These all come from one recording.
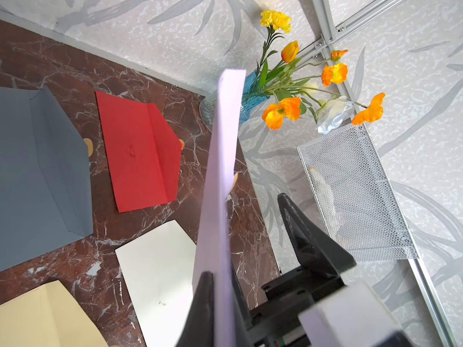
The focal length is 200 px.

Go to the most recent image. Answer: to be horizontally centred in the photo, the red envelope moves right.
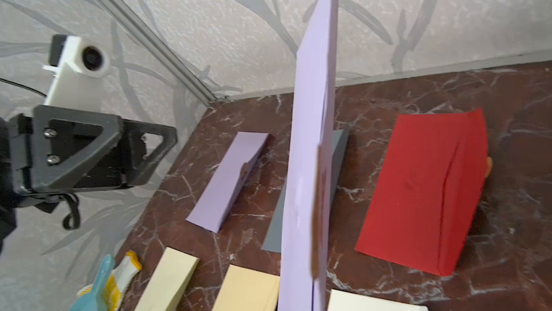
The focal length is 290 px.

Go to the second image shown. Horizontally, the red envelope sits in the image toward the right.
